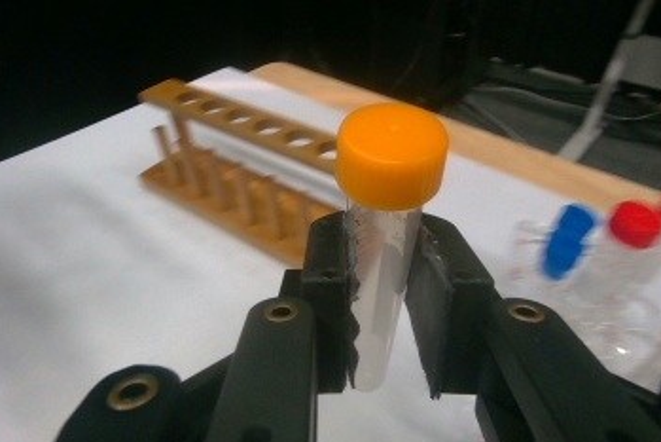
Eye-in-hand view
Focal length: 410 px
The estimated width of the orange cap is 1.7 cm.
